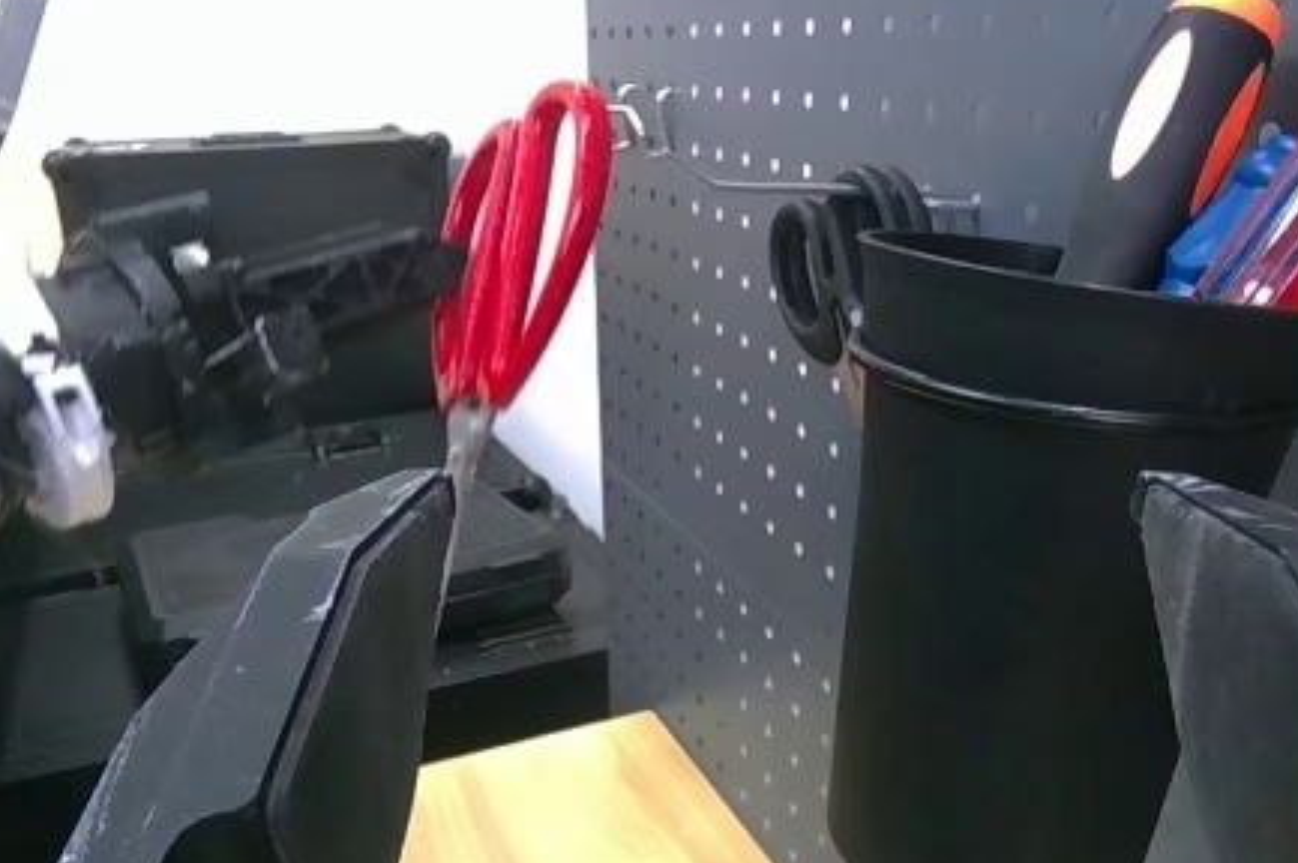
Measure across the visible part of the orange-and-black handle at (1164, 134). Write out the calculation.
True size ≈ 2.3 cm
Edge pixels: (1119, 112), (1228, 166)
Size in the image = √((1228 - 1119)² + (166 - 112)²) = 122 px
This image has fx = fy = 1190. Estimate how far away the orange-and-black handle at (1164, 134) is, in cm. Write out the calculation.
Depth = focal length · true size / size in the image = 1190 · 2.3 / 122 = 22.4 cm
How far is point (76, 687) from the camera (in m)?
0.875
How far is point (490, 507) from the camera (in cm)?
108.7
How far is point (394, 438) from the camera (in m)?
1.320
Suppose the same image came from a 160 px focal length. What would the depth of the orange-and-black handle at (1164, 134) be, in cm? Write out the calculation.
Depth = focal length · true size / size in the image = 160 · 2.3 / 122 = 3.0 cm
